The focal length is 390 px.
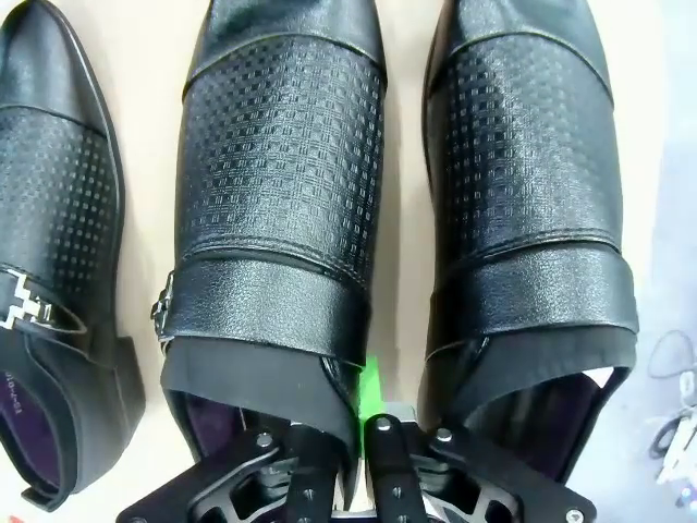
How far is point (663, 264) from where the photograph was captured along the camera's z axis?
1079 mm

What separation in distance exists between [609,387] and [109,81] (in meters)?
0.261

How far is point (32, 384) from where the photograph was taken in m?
0.128

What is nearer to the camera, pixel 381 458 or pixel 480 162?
pixel 381 458

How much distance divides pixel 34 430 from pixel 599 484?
214.1cm

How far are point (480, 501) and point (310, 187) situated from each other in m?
0.097

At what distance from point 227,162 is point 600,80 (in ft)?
0.469

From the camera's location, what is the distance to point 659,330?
3.818ft

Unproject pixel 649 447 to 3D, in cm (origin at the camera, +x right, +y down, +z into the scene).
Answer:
(147.2, 86.4, 138.0)

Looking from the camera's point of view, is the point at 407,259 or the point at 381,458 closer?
the point at 381,458

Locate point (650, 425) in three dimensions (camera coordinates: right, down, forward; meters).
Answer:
(1.389, 0.713, 1.329)

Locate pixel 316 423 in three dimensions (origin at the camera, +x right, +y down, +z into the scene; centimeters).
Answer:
(-0.8, 4.0, 9.8)

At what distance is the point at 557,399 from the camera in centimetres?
14.9

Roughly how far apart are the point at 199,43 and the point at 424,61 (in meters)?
0.096

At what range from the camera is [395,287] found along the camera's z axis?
0.642 feet

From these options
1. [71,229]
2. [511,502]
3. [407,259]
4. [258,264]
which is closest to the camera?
[511,502]

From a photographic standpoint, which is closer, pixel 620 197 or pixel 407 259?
pixel 620 197

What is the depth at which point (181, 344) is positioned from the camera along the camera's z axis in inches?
4.03

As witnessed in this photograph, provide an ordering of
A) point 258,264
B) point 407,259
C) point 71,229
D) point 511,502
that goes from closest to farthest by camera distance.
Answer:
point 511,502 < point 258,264 < point 71,229 < point 407,259

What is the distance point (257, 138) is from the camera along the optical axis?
4.58 inches

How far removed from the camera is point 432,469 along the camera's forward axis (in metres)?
0.092

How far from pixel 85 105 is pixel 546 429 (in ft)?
0.865

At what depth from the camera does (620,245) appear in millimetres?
108
